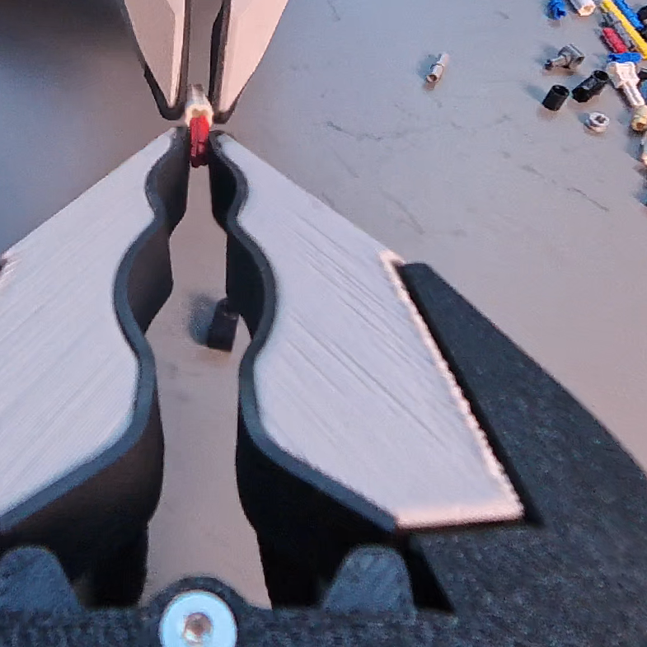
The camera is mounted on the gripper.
Input: What's the z-distance of the point at (424, 407) from the camera? Give it in mm.
Output: 81
Input: Can you tell if the point at (602, 255) is closer to the camera than the point at (190, 530)? (Y/N)
Output: N
Input: How far from the camera would you say the point at (623, 152) is? Give it in mm.
Output: 278
